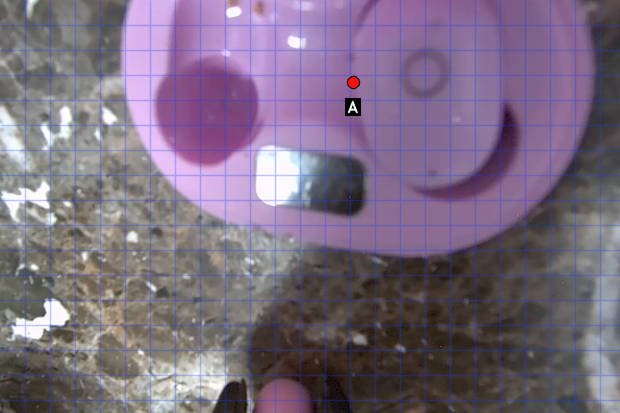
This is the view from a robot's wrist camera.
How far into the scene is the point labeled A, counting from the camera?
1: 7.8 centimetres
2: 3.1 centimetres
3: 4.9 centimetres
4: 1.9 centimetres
3: 4.9 centimetres
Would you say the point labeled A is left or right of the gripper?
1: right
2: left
1: right
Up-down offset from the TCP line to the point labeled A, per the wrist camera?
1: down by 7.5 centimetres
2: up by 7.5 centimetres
2: up by 7.5 centimetres
